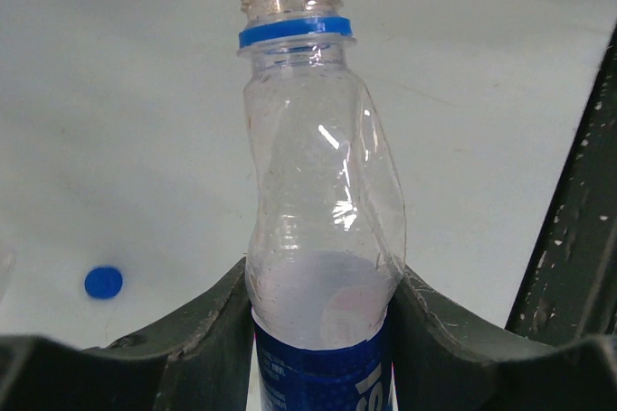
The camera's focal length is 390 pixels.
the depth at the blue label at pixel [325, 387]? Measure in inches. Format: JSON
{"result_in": 4.0}
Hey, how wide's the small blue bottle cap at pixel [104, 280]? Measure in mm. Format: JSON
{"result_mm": 33}
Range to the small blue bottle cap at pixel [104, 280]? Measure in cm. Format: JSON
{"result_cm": 34.8}
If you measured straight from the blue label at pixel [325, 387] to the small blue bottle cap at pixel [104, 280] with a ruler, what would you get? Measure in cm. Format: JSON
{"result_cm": 31.9}
